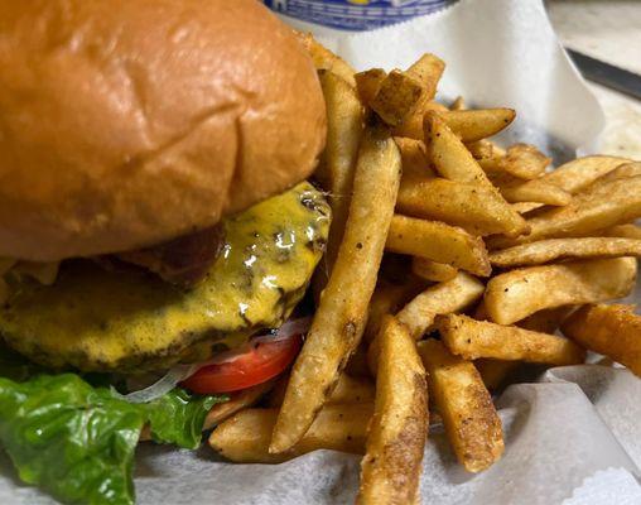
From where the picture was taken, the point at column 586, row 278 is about 39 centimetres away.
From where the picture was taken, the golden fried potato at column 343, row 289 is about 36 centimetres away.
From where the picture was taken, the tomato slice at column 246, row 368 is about 37 centimetres away.
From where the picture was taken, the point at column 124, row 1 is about 31 centimetres away.
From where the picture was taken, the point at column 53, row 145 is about 31 centimetres away.
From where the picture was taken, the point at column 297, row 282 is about 36 centimetres away.
